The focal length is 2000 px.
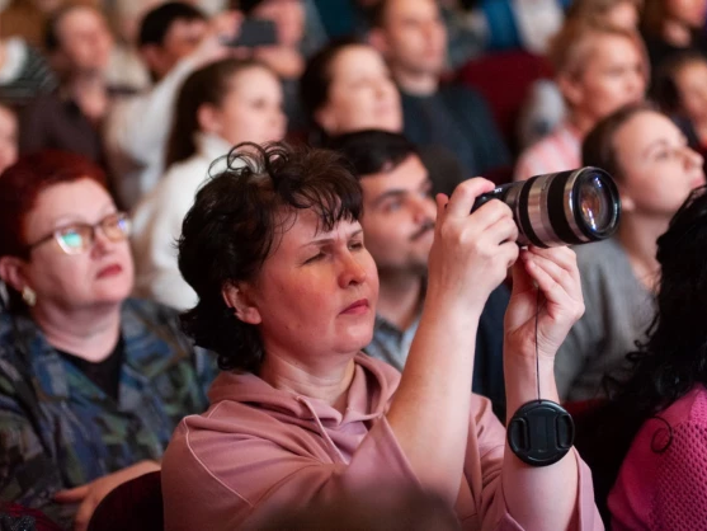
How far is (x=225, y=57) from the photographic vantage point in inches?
217

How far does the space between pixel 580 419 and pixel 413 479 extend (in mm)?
889

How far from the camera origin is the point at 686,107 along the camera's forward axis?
6.65 meters

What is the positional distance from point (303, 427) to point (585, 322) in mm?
1815

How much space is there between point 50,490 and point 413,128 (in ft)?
11.8

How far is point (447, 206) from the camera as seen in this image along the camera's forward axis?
213 centimetres

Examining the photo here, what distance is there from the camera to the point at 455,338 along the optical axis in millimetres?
2085

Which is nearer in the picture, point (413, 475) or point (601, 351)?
point (413, 475)

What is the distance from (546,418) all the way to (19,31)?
5.76 m

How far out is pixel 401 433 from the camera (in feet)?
6.78

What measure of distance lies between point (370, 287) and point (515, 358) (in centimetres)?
19

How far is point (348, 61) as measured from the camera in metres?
5.75

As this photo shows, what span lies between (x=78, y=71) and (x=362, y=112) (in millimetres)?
1714

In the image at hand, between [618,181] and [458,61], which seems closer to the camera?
[618,181]

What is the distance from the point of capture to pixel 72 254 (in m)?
3.55

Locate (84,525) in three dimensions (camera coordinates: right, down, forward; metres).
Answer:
(-0.40, 0.38, 2.94)

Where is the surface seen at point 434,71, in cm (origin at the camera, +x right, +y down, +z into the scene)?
(29, -68, 704)

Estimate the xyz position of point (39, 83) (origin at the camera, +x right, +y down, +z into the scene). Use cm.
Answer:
(-104, -61, 664)

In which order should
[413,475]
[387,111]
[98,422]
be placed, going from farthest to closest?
[387,111] > [98,422] > [413,475]

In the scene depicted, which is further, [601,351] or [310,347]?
[601,351]

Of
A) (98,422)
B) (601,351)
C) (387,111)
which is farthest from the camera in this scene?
(387,111)

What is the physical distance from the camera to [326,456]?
236cm

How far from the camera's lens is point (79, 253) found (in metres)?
3.55
